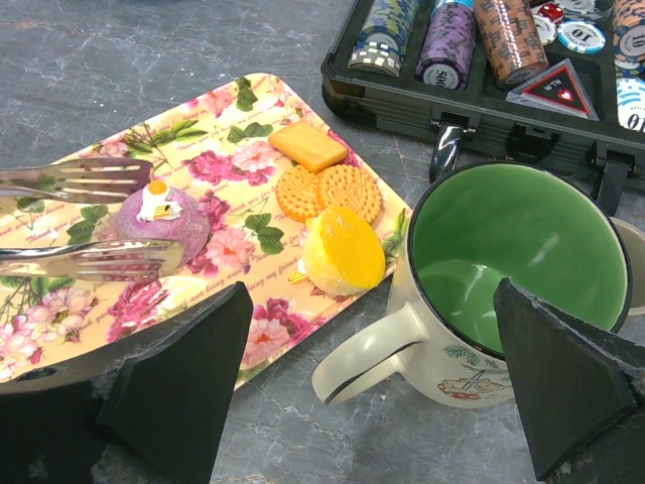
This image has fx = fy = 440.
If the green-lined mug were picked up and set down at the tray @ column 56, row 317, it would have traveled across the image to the left.
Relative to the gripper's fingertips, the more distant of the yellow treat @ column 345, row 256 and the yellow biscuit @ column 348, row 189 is the yellow biscuit.
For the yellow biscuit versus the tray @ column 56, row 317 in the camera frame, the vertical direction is up.
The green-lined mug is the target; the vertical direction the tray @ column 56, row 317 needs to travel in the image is up.
